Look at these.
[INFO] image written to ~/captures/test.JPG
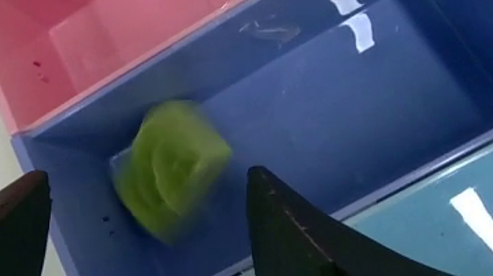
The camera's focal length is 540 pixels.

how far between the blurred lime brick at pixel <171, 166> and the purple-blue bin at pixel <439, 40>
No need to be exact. Just about 12 cm.
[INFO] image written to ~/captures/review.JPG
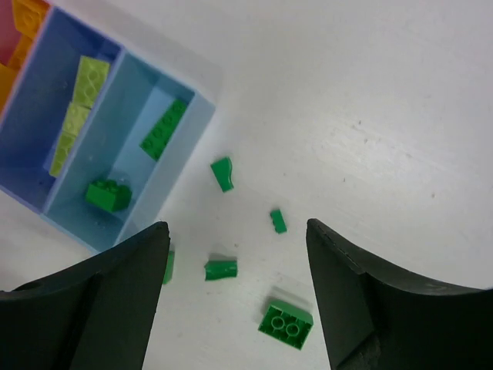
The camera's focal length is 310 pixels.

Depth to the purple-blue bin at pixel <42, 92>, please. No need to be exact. Roughly 29 cm.
